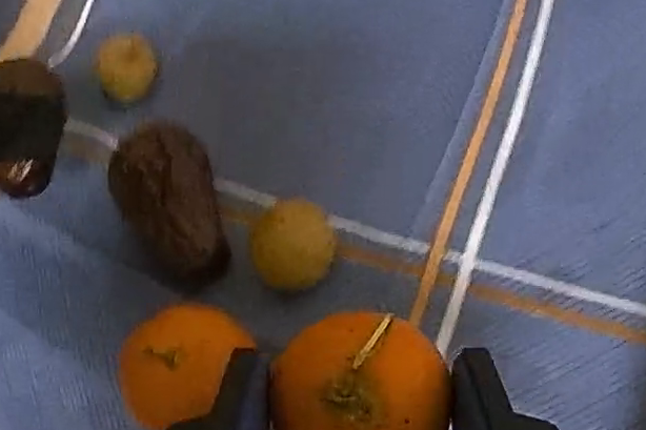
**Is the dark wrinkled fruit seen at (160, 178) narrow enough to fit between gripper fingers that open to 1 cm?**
No.

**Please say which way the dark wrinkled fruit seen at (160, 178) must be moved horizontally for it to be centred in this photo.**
Right.

